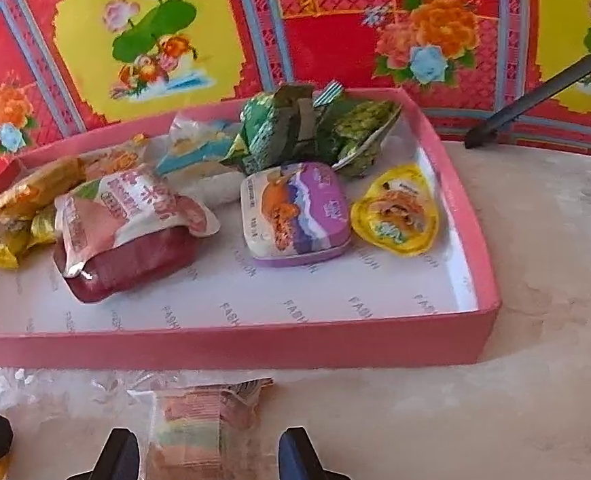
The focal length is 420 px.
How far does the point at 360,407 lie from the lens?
5.18 inches

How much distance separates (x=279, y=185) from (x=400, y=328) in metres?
0.101

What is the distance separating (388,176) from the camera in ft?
0.619

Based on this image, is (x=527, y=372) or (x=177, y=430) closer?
(x=177, y=430)

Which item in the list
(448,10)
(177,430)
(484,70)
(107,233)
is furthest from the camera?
(484,70)

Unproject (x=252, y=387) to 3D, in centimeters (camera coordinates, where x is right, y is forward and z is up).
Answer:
(-1.4, 13.1, -4.8)

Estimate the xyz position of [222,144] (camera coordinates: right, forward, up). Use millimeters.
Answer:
(-38, 224, 53)

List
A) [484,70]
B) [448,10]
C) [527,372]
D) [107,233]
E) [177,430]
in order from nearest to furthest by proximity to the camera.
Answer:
[177,430] → [527,372] → [107,233] → [448,10] → [484,70]

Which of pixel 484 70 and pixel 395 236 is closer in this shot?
pixel 395 236

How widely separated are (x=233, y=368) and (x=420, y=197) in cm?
10.9

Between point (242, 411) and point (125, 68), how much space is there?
21.9 cm

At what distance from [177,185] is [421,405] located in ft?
0.506

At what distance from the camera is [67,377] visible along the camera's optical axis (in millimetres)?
149

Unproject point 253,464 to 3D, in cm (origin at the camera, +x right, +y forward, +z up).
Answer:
(-1.2, 11.7, -7.0)

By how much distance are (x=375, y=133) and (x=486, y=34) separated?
0.344 ft

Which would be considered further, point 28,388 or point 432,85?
point 432,85

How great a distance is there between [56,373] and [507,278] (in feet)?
0.663

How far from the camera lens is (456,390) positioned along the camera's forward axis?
0.132m

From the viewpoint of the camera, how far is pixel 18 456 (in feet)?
0.400

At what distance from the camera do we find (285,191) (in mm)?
194

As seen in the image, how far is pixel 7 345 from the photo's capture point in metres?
0.137

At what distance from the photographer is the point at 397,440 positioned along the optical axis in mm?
121

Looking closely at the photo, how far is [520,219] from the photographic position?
0.197m
